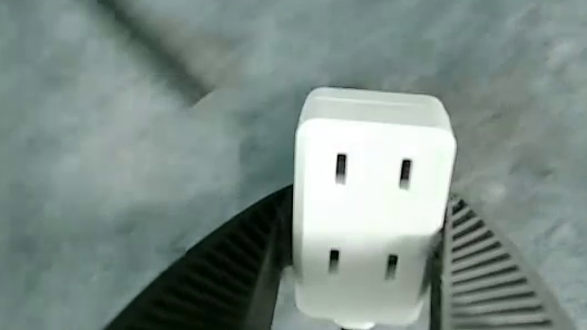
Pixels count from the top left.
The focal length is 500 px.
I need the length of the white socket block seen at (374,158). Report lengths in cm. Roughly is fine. 6 centimeters
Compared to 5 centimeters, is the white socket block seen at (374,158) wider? no
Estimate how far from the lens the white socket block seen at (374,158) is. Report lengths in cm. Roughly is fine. 10 centimeters
